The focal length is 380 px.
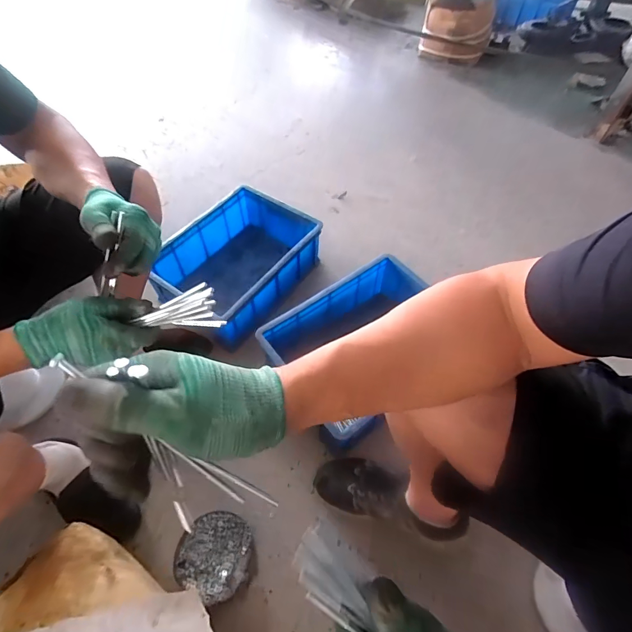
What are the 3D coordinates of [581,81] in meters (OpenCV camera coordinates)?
(1.259, -1.112, 1.778)

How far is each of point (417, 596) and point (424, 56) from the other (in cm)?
229.4

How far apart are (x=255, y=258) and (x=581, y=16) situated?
2.211 meters

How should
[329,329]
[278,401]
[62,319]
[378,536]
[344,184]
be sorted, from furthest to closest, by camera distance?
[344,184] > [329,329] > [378,536] > [62,319] > [278,401]

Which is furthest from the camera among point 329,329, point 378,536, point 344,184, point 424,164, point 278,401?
point 424,164

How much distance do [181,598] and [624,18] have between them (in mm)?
2928

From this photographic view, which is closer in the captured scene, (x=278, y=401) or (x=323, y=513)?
(x=278, y=401)

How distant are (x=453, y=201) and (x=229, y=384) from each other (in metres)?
1.203

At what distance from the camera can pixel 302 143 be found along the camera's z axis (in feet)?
5.052

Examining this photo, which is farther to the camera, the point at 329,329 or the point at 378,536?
the point at 329,329

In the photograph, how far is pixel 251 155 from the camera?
1.430 m

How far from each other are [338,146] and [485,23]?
0.986 meters

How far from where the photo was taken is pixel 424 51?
1.945 m

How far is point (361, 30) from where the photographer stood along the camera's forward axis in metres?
2.219

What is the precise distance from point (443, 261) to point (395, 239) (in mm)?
164

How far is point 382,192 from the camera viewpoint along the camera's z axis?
1.315m

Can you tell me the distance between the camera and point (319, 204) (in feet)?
4.369

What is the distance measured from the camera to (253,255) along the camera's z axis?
3.781ft

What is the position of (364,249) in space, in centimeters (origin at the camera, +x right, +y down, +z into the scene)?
(15.7, -21.5, 121.5)

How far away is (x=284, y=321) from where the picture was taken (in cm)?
84.8

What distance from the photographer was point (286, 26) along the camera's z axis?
233.2 cm

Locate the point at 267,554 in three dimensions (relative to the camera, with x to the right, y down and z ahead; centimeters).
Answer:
(-9.1, 44.4, 70.0)

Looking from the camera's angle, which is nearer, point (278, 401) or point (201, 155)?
point (278, 401)
